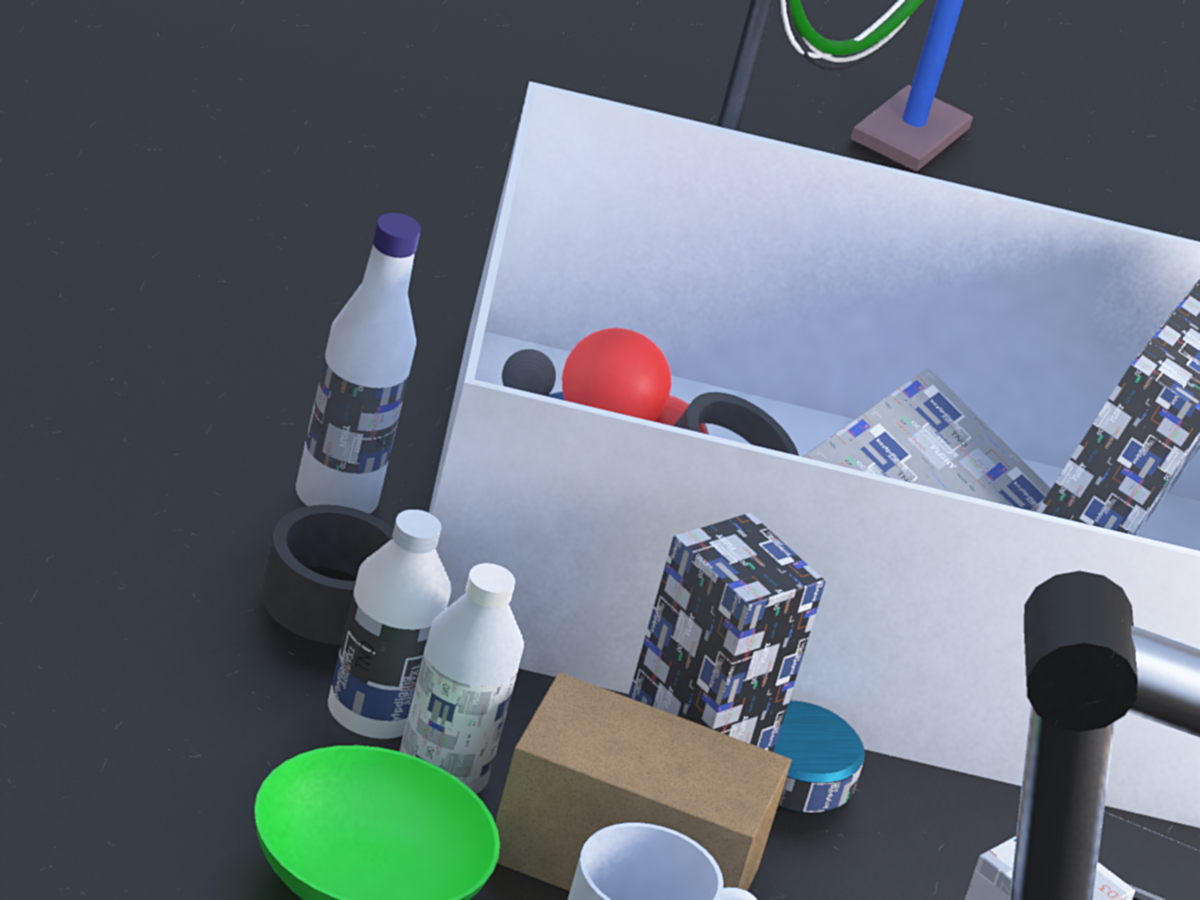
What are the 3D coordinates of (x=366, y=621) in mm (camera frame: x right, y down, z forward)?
(-153, 113, 3204)

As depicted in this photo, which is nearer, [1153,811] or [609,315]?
[1153,811]

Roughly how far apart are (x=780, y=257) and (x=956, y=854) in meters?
0.535

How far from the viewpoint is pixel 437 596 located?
319.9 cm

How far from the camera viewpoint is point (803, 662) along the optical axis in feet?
10.892

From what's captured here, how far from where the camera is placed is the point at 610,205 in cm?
359.3

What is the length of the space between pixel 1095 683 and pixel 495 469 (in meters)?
0.615

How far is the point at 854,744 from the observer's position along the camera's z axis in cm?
330.0

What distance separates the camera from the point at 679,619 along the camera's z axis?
10.473 feet

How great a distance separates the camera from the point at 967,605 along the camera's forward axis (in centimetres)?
328.0

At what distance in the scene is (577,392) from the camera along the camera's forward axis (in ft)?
11.253

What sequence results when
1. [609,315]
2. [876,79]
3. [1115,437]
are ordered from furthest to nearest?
[876,79] > [609,315] > [1115,437]

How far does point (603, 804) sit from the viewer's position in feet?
10.240

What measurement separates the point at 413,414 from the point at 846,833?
504mm

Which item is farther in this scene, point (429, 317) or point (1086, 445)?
point (429, 317)

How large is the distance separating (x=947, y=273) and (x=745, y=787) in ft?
1.969

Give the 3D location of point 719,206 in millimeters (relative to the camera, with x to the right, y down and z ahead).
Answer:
(88, -179, 3585)
